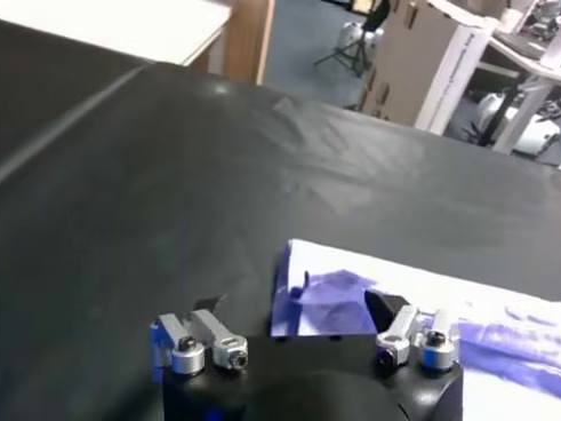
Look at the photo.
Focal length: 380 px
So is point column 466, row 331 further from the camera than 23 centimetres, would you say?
Yes.

